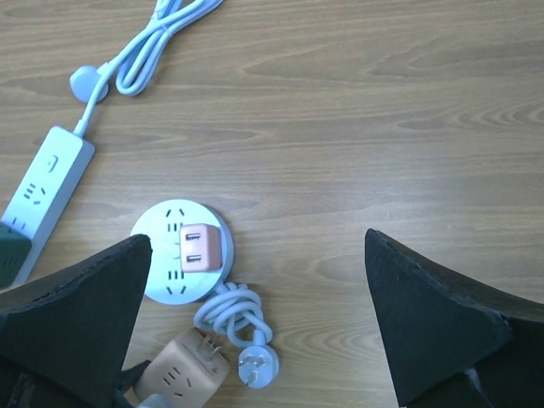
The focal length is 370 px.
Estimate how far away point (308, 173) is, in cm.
38.1
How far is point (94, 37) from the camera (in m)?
0.432
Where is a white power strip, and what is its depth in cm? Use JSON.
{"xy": [37, 205], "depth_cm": 38.1}
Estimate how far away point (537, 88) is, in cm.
36.6
